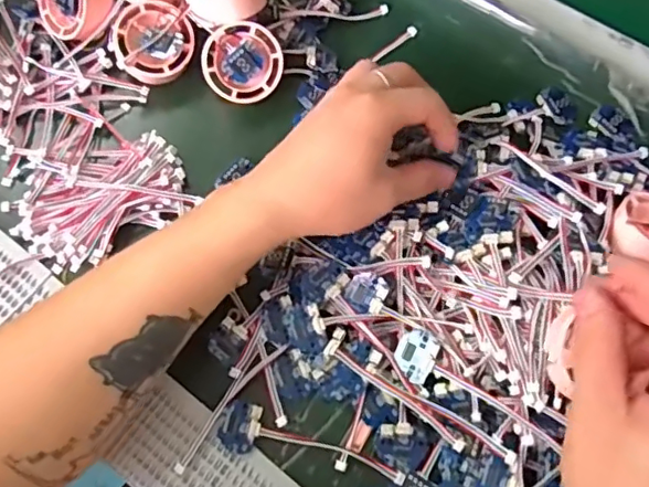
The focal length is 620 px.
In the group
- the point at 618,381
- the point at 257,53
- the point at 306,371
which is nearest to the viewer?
the point at 618,381

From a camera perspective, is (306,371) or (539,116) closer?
(306,371)

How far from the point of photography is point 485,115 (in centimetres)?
43.1

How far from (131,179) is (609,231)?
305 millimetres

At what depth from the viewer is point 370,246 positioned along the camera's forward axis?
0.372m

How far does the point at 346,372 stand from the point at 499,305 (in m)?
0.096

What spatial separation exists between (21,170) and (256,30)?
0.185 meters

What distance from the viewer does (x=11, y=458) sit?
299mm

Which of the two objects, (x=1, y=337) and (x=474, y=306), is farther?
(x=474, y=306)

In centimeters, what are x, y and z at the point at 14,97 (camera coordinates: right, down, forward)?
(-21.8, -10.4, 42.9)

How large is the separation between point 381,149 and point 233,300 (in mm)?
131

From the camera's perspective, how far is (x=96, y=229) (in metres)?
0.392

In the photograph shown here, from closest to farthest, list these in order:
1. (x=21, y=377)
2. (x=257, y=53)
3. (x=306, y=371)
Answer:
(x=21, y=377) → (x=306, y=371) → (x=257, y=53)

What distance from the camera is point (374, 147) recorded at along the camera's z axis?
0.332 metres

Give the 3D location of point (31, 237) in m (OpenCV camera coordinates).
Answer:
(-0.187, -0.004, 0.394)

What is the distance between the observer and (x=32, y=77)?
437 millimetres

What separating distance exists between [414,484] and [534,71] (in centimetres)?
29.6

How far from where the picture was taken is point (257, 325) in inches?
14.91

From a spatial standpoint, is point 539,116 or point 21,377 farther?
point 539,116

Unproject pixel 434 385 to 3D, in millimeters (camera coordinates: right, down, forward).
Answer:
(62, 79, 351)

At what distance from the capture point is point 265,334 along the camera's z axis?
0.376 metres

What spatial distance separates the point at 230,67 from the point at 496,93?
0.192m

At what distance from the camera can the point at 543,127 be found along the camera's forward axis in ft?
1.390
